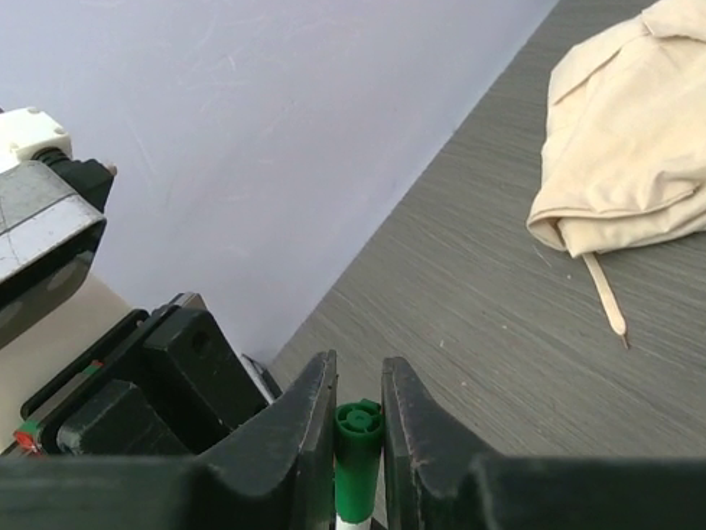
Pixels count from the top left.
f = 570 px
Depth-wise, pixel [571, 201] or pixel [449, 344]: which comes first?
pixel [571, 201]

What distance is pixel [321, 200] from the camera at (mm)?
773

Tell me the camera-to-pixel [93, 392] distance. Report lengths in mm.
161

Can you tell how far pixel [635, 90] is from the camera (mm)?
504

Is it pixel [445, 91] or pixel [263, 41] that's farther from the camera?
pixel [445, 91]

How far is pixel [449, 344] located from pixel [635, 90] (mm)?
286

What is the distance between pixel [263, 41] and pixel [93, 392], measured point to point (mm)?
592

